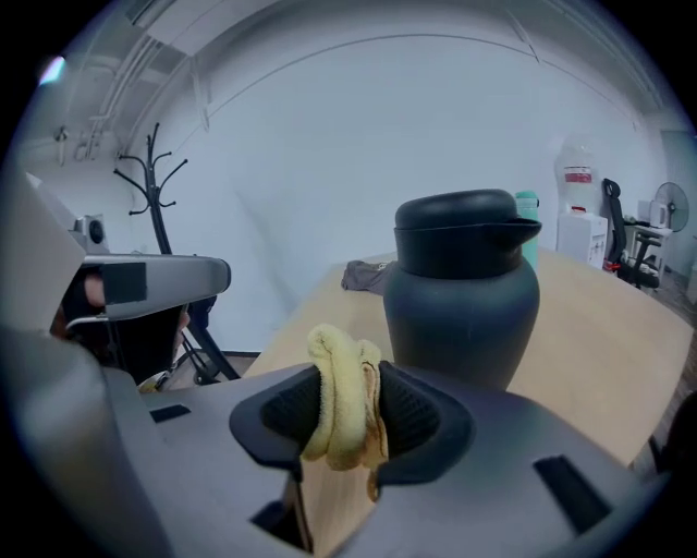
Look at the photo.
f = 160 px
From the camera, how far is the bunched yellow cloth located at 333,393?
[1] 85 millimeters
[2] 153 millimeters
1
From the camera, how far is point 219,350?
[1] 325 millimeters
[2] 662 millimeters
2
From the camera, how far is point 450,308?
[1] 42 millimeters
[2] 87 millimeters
2
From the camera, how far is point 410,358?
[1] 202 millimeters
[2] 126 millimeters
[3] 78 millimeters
2
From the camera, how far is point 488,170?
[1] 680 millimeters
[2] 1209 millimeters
1
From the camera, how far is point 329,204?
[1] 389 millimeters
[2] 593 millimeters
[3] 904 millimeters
3
